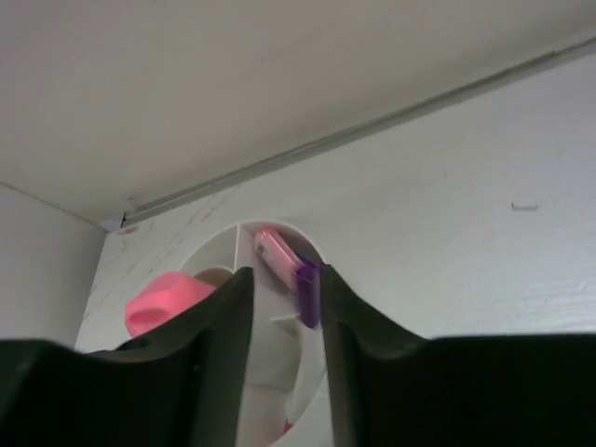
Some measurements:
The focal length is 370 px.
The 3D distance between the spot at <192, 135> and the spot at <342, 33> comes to 20 cm.
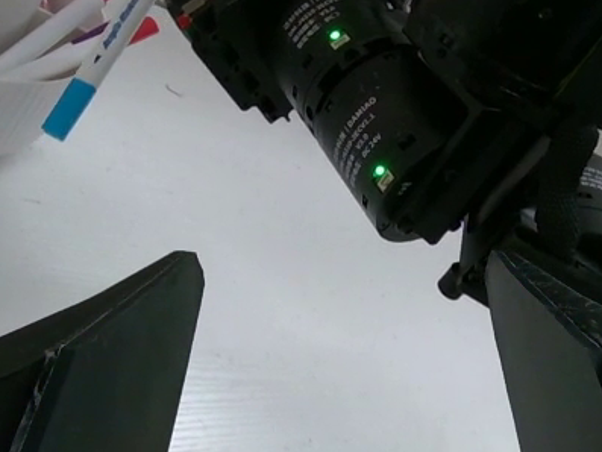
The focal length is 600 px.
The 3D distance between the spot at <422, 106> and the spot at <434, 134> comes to 1 cm.
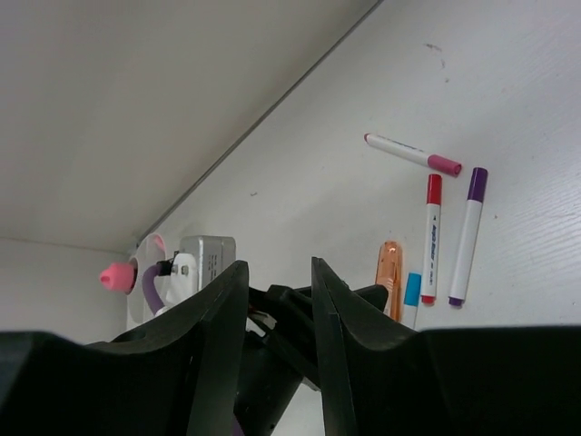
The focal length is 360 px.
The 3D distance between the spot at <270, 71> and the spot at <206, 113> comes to 13 cm.
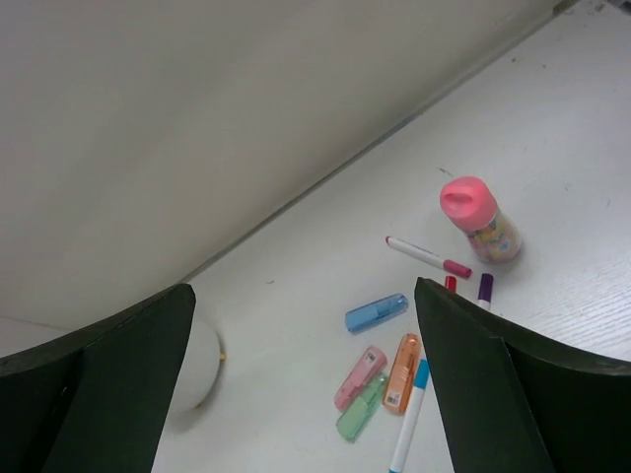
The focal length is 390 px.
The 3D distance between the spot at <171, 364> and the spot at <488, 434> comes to 9 cm.
